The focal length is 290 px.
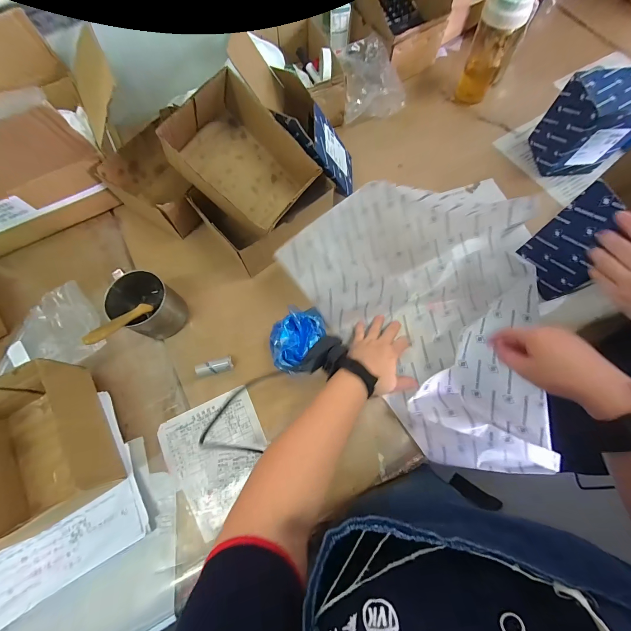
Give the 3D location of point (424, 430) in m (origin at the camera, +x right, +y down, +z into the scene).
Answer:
(0.164, 0.172, 0.441)

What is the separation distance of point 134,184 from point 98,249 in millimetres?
143

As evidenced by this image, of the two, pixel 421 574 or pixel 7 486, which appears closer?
pixel 421 574

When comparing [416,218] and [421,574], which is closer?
[421,574]

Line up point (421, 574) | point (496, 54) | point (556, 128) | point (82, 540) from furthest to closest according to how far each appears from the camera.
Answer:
point (496, 54) → point (556, 128) → point (82, 540) → point (421, 574)

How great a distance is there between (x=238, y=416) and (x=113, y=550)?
230 millimetres

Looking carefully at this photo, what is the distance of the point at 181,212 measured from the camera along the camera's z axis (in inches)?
19.93

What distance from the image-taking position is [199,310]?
1.761ft

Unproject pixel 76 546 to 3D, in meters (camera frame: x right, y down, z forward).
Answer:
(-0.330, 0.319, 0.405)

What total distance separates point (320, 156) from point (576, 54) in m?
0.842

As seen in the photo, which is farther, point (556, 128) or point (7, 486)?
point (556, 128)

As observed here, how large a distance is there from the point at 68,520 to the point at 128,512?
0.301ft

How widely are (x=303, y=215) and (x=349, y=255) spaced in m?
0.105

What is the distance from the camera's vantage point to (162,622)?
40.6 centimetres

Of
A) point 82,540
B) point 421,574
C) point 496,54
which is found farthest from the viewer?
point 496,54

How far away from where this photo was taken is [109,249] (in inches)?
22.15

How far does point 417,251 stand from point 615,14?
3.254ft

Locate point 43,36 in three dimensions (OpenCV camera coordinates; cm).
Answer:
(-46.8, -48.0, 50.4)

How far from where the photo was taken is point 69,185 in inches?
26.05

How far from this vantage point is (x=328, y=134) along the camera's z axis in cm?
50.3

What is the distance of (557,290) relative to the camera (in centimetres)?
49.0

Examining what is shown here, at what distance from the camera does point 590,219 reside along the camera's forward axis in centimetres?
40.3

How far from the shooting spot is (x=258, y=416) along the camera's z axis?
46.0 centimetres
